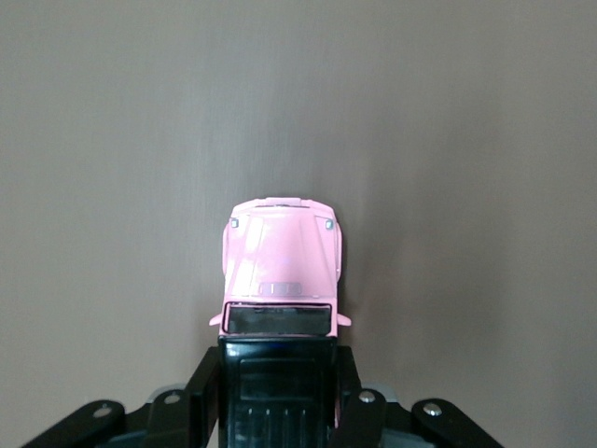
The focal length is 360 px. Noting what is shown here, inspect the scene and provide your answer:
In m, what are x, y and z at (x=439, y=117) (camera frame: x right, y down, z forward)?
(0.064, -0.051, 0.167)

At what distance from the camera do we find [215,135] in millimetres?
167

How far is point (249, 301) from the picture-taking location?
145 mm

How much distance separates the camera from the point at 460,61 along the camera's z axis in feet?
0.54

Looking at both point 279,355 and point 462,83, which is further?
point 462,83

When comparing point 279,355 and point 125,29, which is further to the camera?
point 125,29

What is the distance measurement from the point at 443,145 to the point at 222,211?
0.352 ft

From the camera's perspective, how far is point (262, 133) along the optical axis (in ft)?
0.55

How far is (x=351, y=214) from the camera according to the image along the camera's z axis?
16.9cm

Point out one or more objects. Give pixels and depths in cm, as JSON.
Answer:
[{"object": "pink jeep toy", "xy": [281, 266], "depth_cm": 14.9}, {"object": "table", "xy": [466, 140], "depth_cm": 16.7}]

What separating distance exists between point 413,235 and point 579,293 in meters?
0.08

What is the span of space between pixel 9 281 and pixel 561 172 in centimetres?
26.5

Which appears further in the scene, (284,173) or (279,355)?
(284,173)

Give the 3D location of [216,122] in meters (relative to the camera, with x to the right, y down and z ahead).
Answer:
(-0.039, -0.049, 0.167)

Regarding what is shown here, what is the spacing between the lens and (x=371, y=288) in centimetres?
17.0

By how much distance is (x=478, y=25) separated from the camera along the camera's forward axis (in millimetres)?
165

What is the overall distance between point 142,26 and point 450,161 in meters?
0.15

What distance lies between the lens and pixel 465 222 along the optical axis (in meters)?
0.17
